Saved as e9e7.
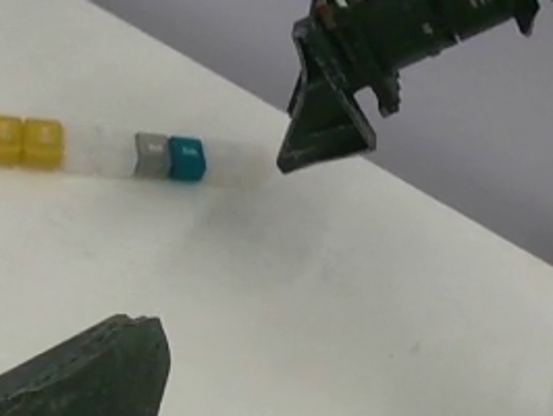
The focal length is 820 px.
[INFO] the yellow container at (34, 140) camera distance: 669 mm
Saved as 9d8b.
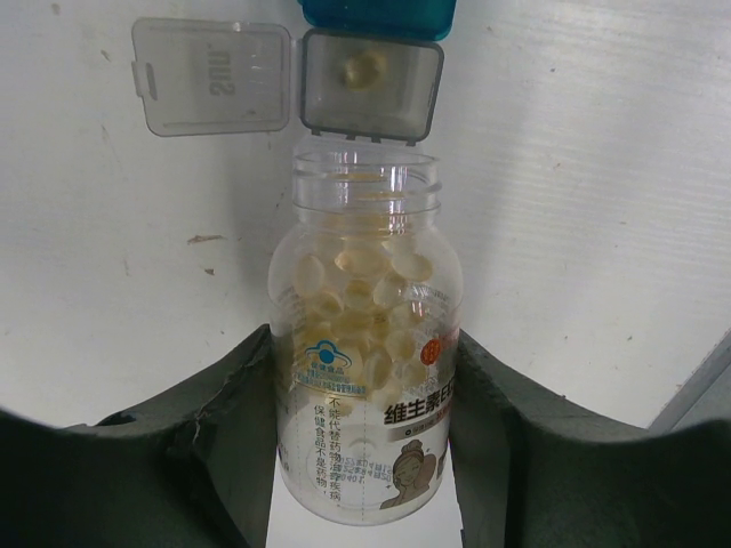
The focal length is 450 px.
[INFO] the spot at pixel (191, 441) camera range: 67 mm
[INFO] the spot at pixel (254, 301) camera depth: 201 mm
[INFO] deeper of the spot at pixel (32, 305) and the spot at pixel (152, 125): the spot at pixel (32, 305)
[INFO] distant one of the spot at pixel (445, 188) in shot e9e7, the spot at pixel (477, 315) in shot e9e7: the spot at pixel (445, 188) in shot e9e7
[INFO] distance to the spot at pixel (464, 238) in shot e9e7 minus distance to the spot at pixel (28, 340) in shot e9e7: 214 mm
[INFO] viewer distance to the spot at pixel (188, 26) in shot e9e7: 900 mm
